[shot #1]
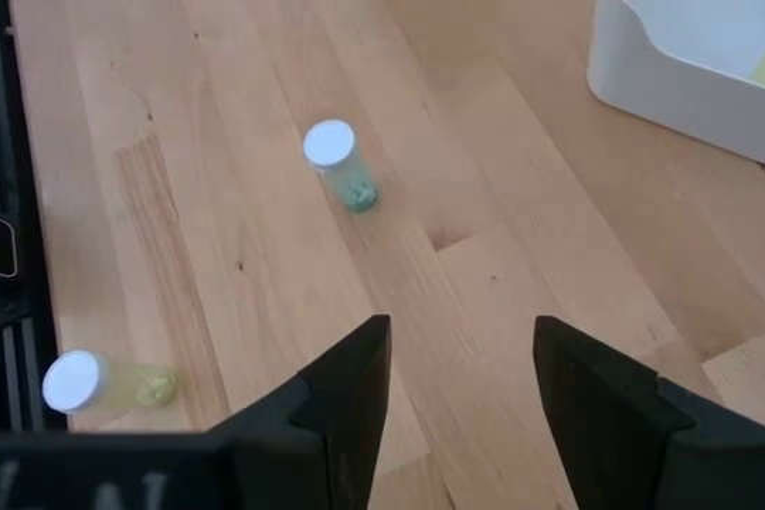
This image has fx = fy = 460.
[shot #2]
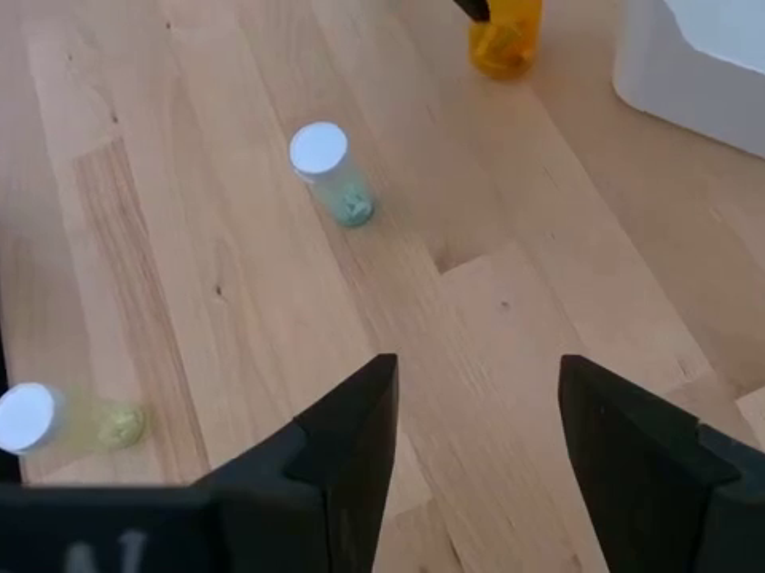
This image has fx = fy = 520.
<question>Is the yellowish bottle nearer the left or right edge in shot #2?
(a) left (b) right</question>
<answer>b</answer>
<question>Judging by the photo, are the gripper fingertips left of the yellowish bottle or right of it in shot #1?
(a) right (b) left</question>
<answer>a</answer>
